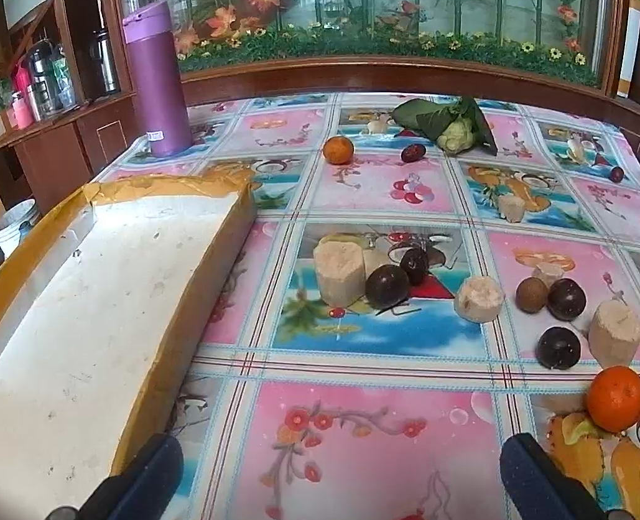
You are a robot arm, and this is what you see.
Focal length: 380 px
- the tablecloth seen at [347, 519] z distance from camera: 13.2 cm.
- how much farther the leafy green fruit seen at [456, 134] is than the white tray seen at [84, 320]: 15.4 cm.
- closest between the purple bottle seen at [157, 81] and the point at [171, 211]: The point at [171, 211].
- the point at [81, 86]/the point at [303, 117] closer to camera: The point at [303, 117].
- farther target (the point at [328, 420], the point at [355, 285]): The point at [355, 285].
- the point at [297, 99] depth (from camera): 56.3 cm.
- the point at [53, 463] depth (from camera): 15.2 cm.
